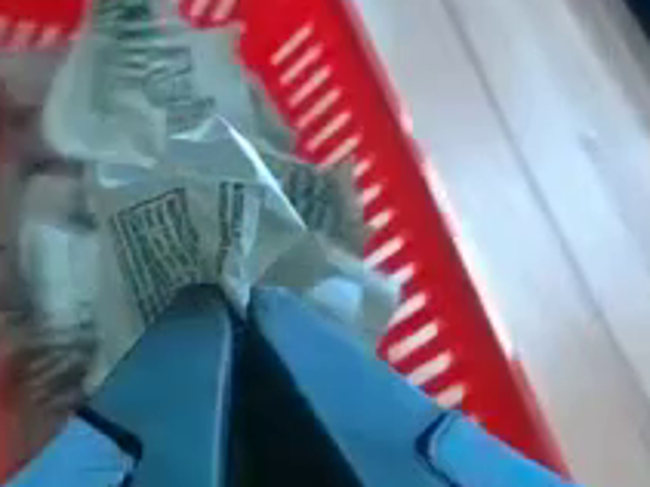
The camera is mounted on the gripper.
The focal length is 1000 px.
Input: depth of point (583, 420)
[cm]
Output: 30.2 cm
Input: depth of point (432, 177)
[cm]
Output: 22.5 cm
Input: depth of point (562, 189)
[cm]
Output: 36.9 cm
